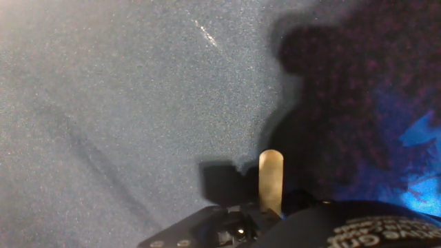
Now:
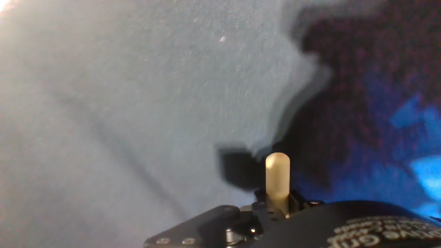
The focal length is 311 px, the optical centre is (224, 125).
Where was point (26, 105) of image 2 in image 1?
out of view
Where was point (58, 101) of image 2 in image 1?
[36, 108]
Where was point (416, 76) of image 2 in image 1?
[429, 92]
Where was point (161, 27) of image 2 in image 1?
[156, 30]
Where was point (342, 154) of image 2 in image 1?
[348, 173]
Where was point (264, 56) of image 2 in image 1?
[267, 65]
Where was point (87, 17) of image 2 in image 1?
[72, 16]
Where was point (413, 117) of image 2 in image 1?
[424, 135]
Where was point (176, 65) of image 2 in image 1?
[171, 71]
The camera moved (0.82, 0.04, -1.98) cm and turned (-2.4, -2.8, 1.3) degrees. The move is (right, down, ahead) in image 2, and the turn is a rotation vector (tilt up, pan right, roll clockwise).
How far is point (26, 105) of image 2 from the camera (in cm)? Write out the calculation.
Same point in image 1: out of view, so can't triangulate
Estimated depth: about 23.7 cm
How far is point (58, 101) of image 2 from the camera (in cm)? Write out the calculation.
Same point in image 1: (36, 108)
Lens distortion: small
Corrected for the turn = (36, 108) rotated by (2.4, 2.8, -1.3) degrees = (55, 100)
Disparity in x = 55 - 58 = -3 px, too small to triangulate
Estimated depth: about 23.4 cm
